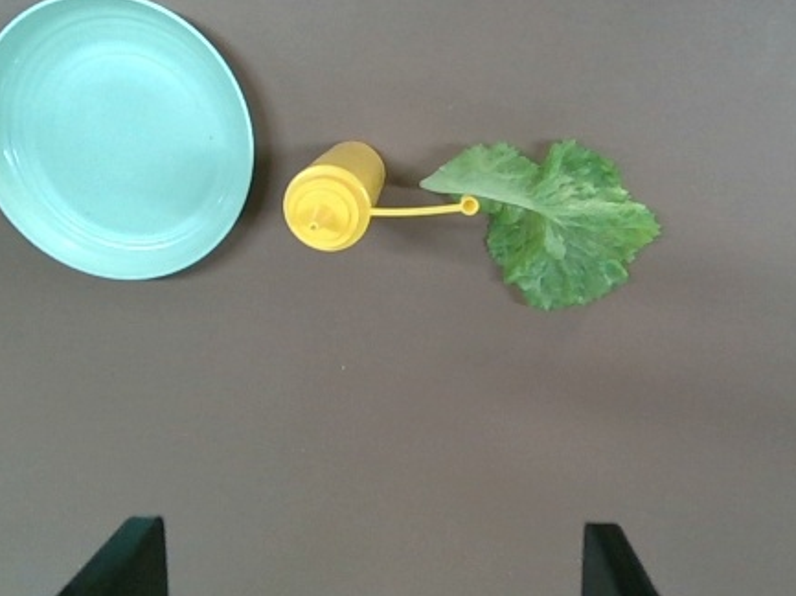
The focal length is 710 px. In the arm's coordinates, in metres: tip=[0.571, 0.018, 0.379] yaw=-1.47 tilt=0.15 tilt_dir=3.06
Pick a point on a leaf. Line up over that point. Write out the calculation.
Leaf: pixel (567, 223)
Going straight down, the gripper lands at: (420, 227)
Offset right in the image ≈ 0.105 m
Offset up in the image ≈ 0.006 m
Image right, in the arm's axes = (cos(yaw), sin(yaw)) = (cos(-1.47), sin(-1.47)) = (0.101, -0.995)
Image up, in the arm's axes = (-sin(yaw), cos(yaw)) = (0.995, 0.101)
Move = offset right · image right + offset up · image up = 0.105 · (0.101, -0.995) + 0.006 · (0.995, 0.101) = (0.017, -0.104) m
Goal = tip + move = (0.571, 0.018) + (0.017, -0.104) = (0.588, -0.086) m
Length of the move = √(0.017² + (-0.104)²) = 0.105 m
Lined up to begin with (within 0.02 m)? 0.105 ≥ 0.02, so no
